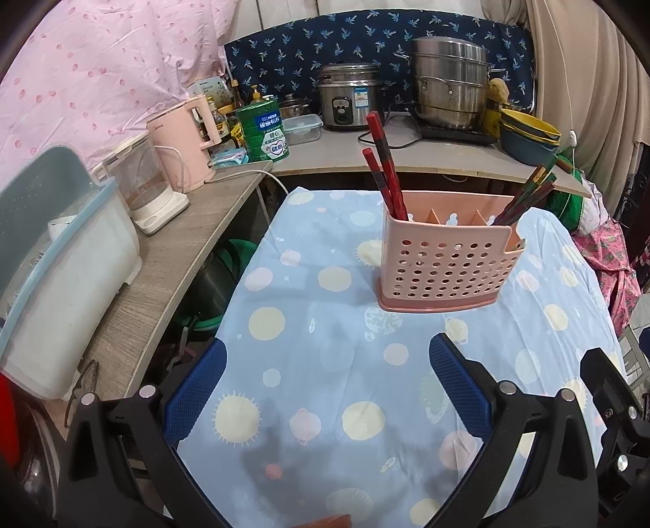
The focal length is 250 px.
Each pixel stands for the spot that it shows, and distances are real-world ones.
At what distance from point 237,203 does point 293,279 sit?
24.2cm

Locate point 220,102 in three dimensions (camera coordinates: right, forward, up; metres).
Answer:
(-0.475, 0.883, 0.729)

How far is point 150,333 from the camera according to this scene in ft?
0.931

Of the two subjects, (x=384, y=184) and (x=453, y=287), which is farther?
(x=453, y=287)

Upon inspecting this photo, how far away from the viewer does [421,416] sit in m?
0.222

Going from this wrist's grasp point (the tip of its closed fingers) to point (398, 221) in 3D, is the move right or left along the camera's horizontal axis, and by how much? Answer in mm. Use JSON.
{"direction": "right", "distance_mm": 68}

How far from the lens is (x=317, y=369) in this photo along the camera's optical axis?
278 mm

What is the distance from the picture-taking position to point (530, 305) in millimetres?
283

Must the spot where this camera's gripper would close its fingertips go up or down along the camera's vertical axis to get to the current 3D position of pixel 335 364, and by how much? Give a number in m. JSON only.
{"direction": "down", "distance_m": 0.085}

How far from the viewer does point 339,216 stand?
1.569ft

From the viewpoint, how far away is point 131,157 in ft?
1.613

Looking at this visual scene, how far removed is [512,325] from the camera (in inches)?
10.67

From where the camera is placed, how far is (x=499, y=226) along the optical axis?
0.207 meters

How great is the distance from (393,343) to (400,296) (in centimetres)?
5.9

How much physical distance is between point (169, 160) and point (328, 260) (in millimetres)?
494

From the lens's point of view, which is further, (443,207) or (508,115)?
(508,115)

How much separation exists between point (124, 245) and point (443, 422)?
0.532 metres

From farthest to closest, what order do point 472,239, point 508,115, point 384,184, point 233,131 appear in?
1. point 233,131
2. point 508,115
3. point 472,239
4. point 384,184

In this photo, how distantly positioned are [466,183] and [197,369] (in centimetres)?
78.6

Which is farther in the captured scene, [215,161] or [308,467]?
[215,161]

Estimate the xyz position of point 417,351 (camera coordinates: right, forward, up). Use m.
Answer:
(0.111, 0.276, -0.107)

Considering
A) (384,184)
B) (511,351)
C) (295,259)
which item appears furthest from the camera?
(295,259)

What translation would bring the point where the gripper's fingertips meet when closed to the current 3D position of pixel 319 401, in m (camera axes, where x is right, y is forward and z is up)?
(-0.007, 0.120, -0.120)

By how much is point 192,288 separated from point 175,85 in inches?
31.08

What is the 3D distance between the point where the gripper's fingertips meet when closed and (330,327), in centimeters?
19.1

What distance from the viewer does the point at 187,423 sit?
0.066 meters

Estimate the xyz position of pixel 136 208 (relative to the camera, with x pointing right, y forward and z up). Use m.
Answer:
(-0.456, 0.466, 0.133)
